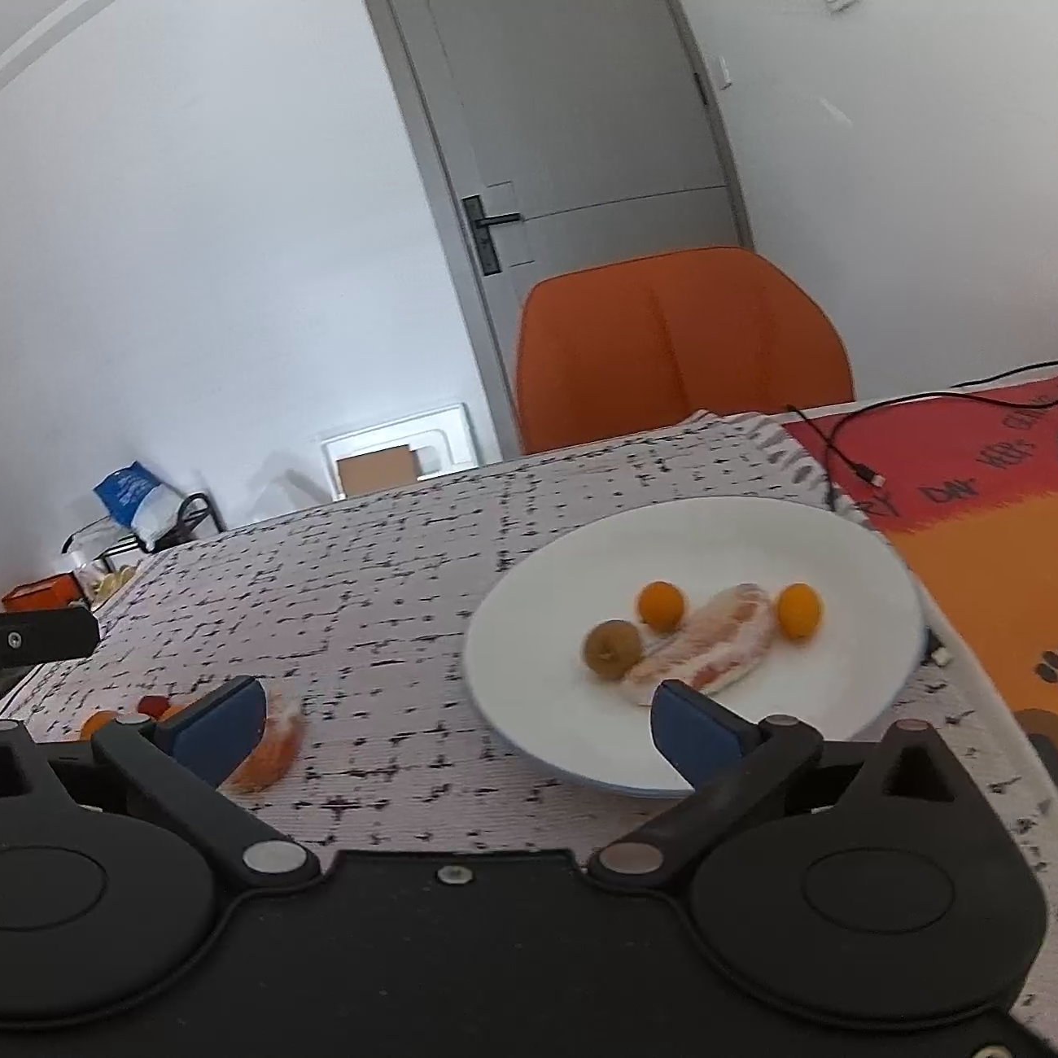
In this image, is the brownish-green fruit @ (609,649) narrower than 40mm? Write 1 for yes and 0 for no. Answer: 1
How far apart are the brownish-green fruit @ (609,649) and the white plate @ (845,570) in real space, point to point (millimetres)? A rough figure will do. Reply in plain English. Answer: The distance from the brownish-green fruit @ (609,649) to the white plate @ (845,570) is 123mm.
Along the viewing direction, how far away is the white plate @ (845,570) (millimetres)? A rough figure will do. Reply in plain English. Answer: Relative to the camera, the white plate @ (845,570) sits at a depth of 246mm.
